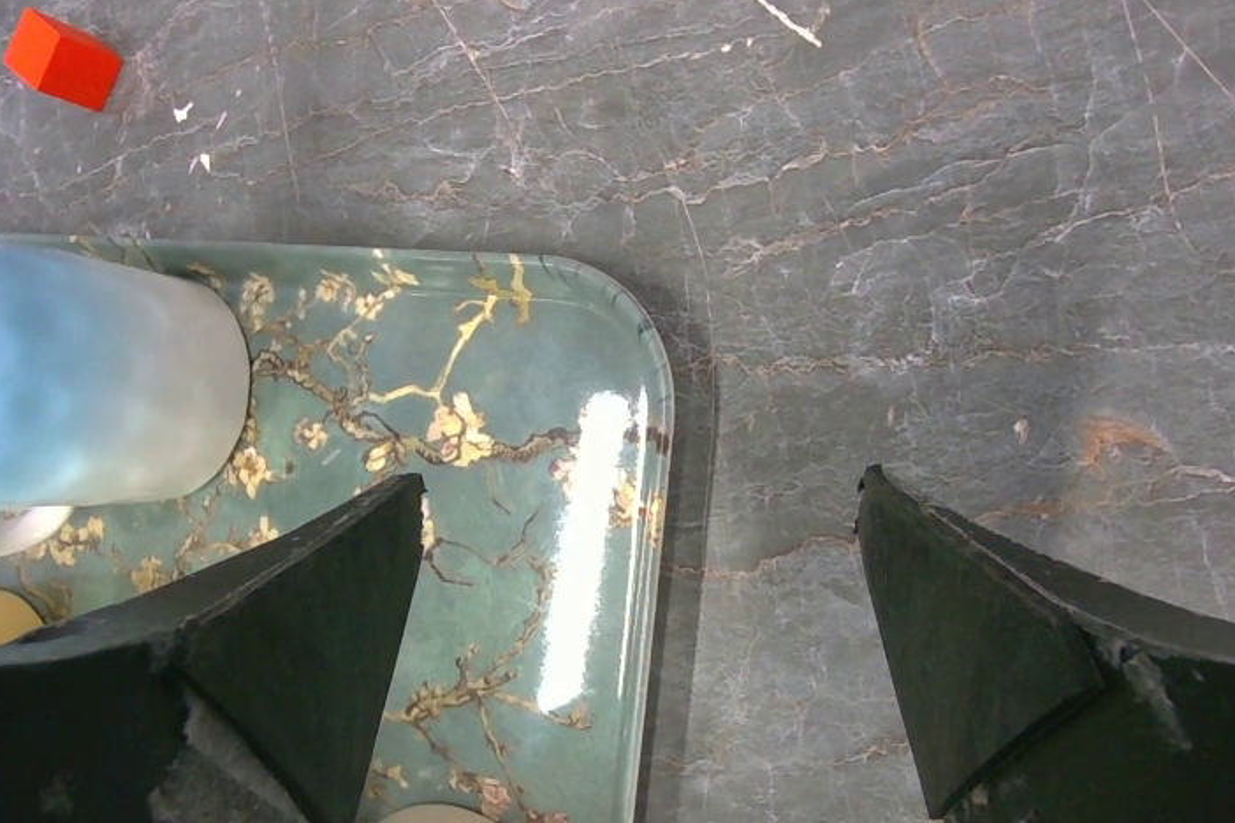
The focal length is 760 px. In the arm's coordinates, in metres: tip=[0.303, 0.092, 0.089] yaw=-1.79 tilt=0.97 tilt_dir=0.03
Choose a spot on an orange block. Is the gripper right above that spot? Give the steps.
Orange block: at (67, 65)
Spot straight below the gripper: (736, 470)
Gap right in the image ≈ -0.269 m
Gap up in the image ≈ 0.160 m
Image right, in the arm's axes = (cos(yaw), sin(yaw)) = (cos(-1.79), sin(-1.79)) = (-0.217, -0.976)
Image up, in the arm's axes = (-sin(yaw), cos(yaw)) = (0.976, -0.217)
Move = gap right × image right + gap up × image up = -0.269 × (-0.217, -0.976) + 0.160 × (0.976, -0.217) = (0.215, 0.228) m
Goal = tip + move = (0.303, 0.092) + (0.215, 0.228) = (0.518, 0.320) m
Distance to move = √(0.215² + 0.228²) = 0.313 m
Lined up (within 0.02 m)? 0.313 ≥ 0.02, so no
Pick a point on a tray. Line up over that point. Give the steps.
Tray: at (456, 366)
Spot straight below the gripper: (736, 470)
Gap right in the image ≈ -0.094 m
Gap up in the image ≈ 0.033 m
Image right, in the arm's axes = (cos(yaw), sin(yaw)) = (cos(-1.79), sin(-1.79)) = (-0.217, -0.976)
Image up, in the arm's axes = (-sin(yaw), cos(yaw)) = (0.976, -0.217)
Move = gap right × image right + gap up × image up = -0.094 × (-0.217, -0.976) + 0.033 × (0.976, -0.217) = (0.053, 0.085) m
Goal = tip + move = (0.303, 0.092) + (0.053, 0.085) = (0.356, 0.177) m
Distance to move = √(0.053² + 0.085²) = 0.100 m
Already lined up (within 0.02 m)? 0.100 ≥ 0.02, so no
